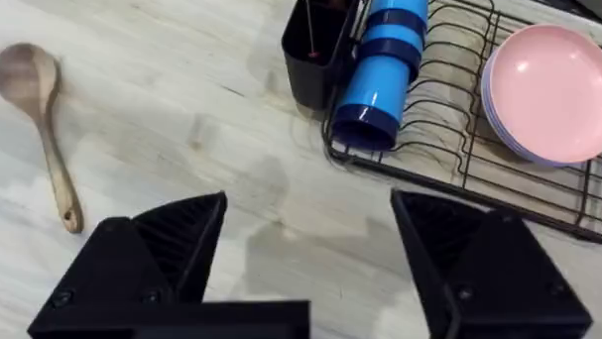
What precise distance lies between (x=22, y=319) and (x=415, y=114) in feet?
1.711

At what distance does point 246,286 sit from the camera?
1.395 feet

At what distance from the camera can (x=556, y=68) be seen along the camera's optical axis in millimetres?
465

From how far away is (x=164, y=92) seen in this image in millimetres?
462

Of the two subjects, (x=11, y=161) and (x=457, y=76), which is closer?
(x=11, y=161)

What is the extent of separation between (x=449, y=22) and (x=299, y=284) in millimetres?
413

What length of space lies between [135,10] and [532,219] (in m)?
0.583

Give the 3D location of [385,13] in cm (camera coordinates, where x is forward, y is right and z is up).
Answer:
(40.7, 9.5, 17.7)

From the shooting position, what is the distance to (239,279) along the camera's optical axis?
1.399ft

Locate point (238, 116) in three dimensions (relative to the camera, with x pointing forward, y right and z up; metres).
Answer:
(0.463, -0.080, 0.068)

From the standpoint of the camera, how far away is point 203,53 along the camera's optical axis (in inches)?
18.71

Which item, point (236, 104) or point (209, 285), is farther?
point (236, 104)

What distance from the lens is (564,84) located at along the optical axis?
464mm

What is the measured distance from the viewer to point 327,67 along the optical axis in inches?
13.19

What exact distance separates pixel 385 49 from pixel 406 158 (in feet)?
0.474

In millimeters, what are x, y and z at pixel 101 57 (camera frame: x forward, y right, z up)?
(464, -255, 143)

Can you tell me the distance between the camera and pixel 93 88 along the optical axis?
0.456 m

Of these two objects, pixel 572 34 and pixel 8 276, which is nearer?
pixel 8 276

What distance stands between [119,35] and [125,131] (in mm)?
131

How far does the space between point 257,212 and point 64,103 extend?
274 millimetres

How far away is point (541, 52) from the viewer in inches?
18.23
